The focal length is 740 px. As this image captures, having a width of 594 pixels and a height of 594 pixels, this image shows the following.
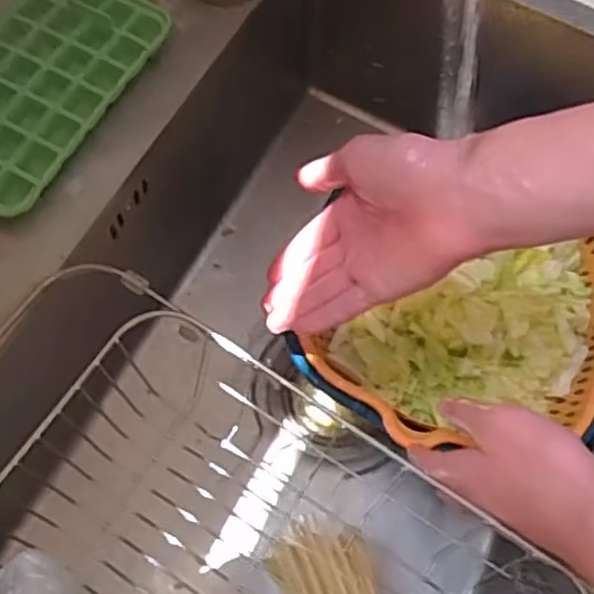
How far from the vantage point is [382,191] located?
1.288 ft

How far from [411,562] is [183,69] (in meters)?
0.40

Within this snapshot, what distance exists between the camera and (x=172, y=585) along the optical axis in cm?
44.6

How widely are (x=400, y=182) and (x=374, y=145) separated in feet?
0.09

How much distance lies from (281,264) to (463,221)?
152 millimetres

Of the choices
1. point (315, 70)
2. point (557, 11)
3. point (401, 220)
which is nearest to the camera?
point (401, 220)

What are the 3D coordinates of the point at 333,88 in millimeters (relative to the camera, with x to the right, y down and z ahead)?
(35, -203, 708)

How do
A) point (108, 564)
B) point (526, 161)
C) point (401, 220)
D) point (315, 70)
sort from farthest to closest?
point (315, 70)
point (108, 564)
point (401, 220)
point (526, 161)

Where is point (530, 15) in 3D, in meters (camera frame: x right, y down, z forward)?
(0.175, -0.210, 0.545)

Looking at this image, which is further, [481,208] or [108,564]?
[108,564]

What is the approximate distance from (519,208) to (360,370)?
0.873 feet

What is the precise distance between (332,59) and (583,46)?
0.749ft

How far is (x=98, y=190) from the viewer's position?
46.6cm

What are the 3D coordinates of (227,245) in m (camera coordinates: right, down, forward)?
(-0.062, -0.046, 0.656)

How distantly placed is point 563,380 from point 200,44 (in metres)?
0.37

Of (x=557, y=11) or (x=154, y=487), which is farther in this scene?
(x=557, y=11)

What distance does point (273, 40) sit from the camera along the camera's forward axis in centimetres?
67.1

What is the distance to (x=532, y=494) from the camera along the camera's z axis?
14.28 inches

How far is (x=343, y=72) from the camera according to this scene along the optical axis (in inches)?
27.17

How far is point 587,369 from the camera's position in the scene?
560 millimetres

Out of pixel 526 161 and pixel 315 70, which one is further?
pixel 315 70

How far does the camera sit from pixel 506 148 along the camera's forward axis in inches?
13.98

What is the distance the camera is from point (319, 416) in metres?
0.64
